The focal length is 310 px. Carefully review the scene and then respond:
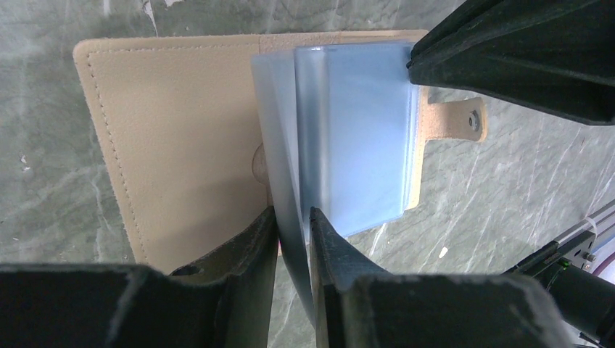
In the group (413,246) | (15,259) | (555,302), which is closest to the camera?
(15,259)

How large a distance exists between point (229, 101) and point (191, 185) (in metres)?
0.04

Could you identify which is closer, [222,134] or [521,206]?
[222,134]

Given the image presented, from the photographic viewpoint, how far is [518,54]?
0.12m

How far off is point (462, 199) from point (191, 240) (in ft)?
0.65

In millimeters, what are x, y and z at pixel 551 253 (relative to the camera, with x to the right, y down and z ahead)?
(288, 91, 364)

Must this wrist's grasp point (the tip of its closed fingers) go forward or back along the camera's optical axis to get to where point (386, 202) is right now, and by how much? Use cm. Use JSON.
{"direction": "forward", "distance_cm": 2.4}

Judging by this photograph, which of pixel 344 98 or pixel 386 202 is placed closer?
pixel 344 98

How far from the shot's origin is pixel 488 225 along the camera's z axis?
0.893 ft

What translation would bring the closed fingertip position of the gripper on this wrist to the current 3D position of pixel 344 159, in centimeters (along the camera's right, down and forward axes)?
(2.4, -2.5, 0.2)

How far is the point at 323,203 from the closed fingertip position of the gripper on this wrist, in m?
0.02

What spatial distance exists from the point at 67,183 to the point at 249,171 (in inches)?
2.65

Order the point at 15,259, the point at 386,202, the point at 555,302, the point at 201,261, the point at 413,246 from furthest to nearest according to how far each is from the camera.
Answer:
the point at 555,302 → the point at 413,246 → the point at 386,202 → the point at 15,259 → the point at 201,261

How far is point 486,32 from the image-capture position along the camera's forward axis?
11.0 centimetres

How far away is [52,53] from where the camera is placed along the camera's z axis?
0.10m

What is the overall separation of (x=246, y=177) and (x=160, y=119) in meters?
0.04

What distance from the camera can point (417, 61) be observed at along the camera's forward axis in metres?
0.14

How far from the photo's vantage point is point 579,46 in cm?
10.5

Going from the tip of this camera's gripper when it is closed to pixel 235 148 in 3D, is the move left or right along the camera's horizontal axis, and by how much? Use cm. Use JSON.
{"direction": "left", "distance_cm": 2.5}

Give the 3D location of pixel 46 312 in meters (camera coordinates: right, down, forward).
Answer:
(-0.026, 0.014, 0.031)

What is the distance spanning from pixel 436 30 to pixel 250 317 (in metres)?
0.14

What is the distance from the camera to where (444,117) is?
171 millimetres

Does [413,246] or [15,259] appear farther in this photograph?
[413,246]

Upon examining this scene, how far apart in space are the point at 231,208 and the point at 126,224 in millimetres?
43

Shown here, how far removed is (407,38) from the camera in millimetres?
162

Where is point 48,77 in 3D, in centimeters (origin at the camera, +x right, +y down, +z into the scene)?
(-8.1, -3.1, 9.8)

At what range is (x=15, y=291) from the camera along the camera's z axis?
0.03 meters
